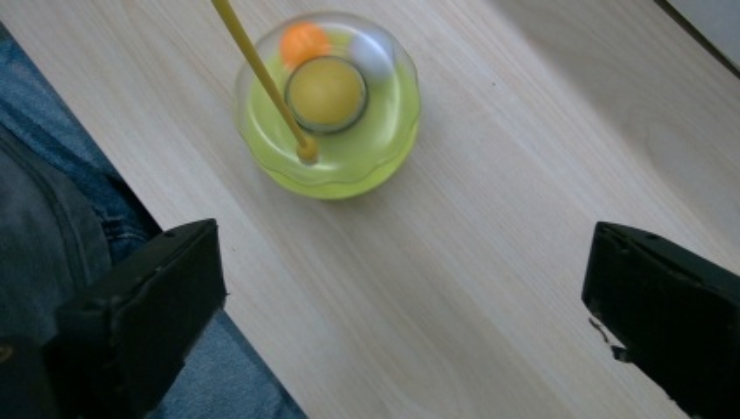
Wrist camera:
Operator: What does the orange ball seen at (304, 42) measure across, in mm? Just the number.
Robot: 21
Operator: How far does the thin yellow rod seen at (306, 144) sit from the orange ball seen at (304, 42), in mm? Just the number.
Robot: 46
